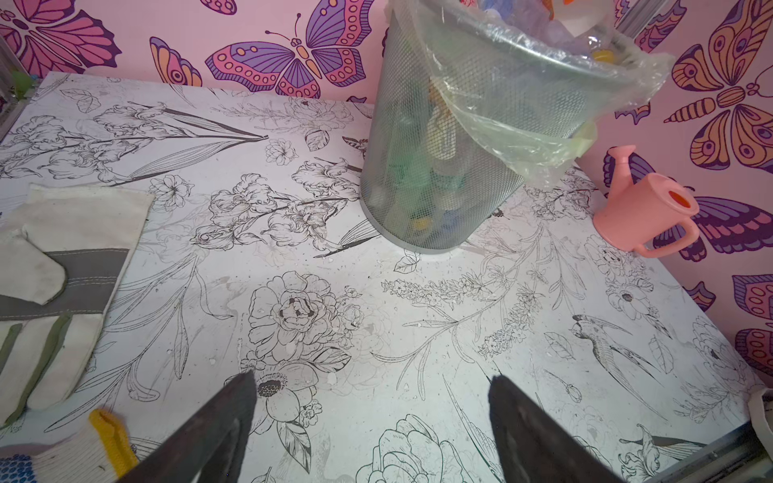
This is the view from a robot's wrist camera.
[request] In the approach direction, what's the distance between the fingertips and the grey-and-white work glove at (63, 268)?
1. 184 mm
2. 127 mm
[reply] 1.
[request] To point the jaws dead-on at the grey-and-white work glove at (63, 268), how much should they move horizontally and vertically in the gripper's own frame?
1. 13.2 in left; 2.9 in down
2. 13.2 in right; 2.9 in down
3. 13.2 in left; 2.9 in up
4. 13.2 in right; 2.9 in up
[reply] 1.
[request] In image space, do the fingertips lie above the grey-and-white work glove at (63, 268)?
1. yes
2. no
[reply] 2.
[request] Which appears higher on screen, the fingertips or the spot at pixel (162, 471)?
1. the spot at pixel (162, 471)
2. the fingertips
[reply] 2.
